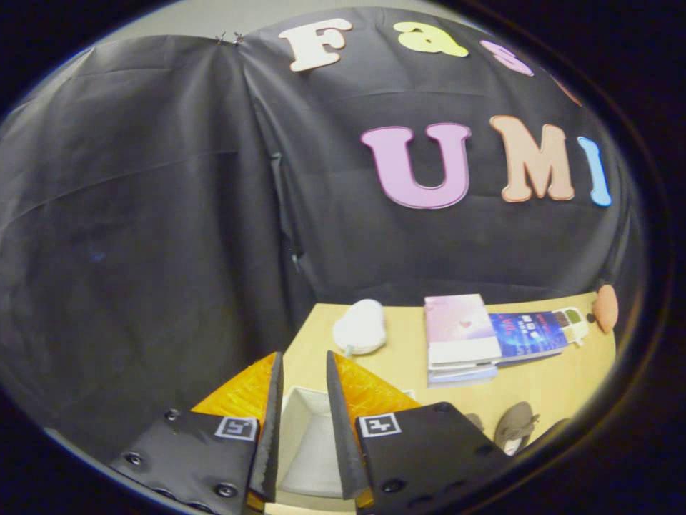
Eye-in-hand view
[INFO] the box located at (x=311, y=436) distance from viewpoint: 33 centimeters
[INFO] depth order the point at (x=118, y=274) vs the point at (x=312, y=114) - farther: The point at (x=312, y=114)
[INFO] the point at (x=269, y=179) z-depth: 72 centimeters
[INFO] camera-nearest of the point at (x=393, y=373) and the point at (x=338, y=386): The point at (x=338, y=386)
[INFO] the point at (x=312, y=114) to the box located at (x=311, y=436) straight line: 100 centimeters
